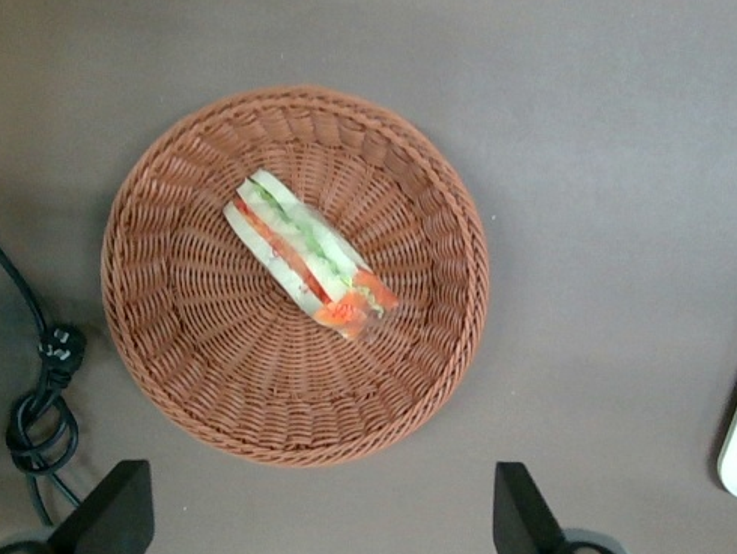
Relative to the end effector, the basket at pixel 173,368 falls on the left.
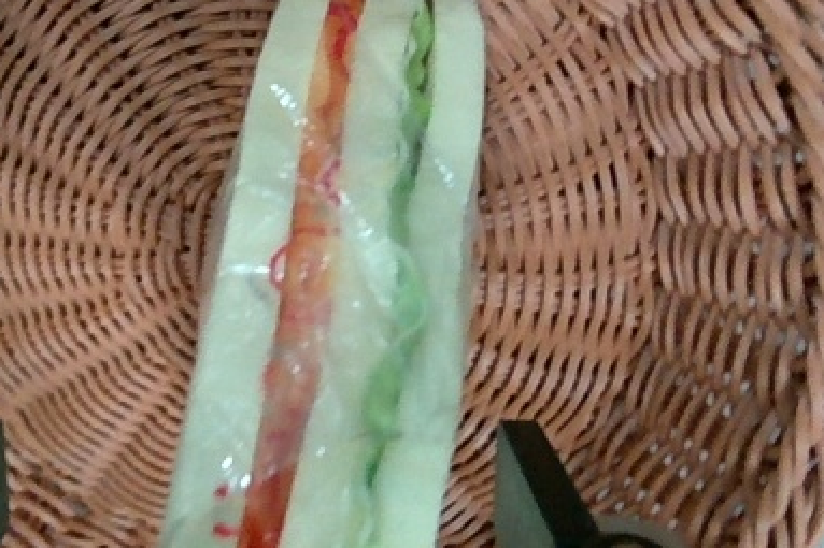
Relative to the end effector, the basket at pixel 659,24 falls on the right.
